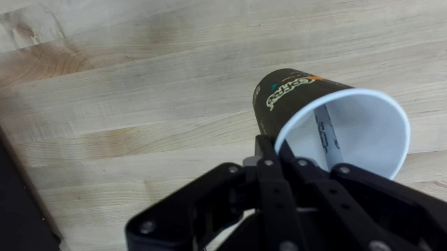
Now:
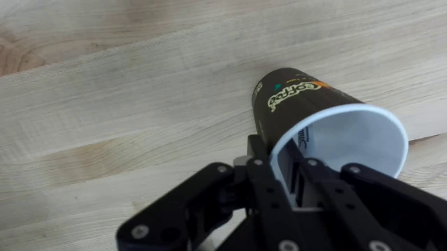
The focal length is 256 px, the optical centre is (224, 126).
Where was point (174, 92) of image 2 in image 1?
[179, 96]
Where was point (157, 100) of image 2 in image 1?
[166, 100]
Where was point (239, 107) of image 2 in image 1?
[228, 112]
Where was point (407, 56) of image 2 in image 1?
[369, 81]
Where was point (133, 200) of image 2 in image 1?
[145, 179]
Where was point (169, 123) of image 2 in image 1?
[174, 119]
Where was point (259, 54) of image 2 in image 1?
[243, 71]
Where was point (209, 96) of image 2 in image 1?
[205, 100]
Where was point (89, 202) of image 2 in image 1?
[113, 175]
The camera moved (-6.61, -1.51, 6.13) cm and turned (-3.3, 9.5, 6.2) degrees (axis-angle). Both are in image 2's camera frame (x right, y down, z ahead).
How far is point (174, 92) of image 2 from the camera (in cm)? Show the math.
Same point in image 1: (179, 96)
Lens distortion: small
Corrected for the turn = (179, 96) rotated by (3.3, -9.5, -6.2) degrees = (129, 87)
Disparity in x = 129 − 174 = -45 px
Pixels from centre = 129 − 224 = -95 px
Depth = (focal length × move right − pixels from centre × move ahead) / disparity = (256 × (-6.61) − (-95) × 6.13) / (-45) = (-1692.16 − (-582.35)) / (-45) = -1109.81 / (-45) = 24.7 cm
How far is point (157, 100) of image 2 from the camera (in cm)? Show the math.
Same point in image 1: (166, 100)
Lens distortion: small
Corrected for the turn = (166, 100) rotated by (3.3, -9.5, -6.2) degrees = (115, 92)
Disparity in x = 115 − 157 = -42 px
Pixels from centre = 115 − 224 = -109 px
Depth = (focal length × move right − pixels from centre × move ahead) / disparity = (256 × (-6.61) − (-109) × 6.13) / (-42) = (-1692.16 − (-668.17)) / (-42) = -1023.99 / (-42) = 24.4 cm
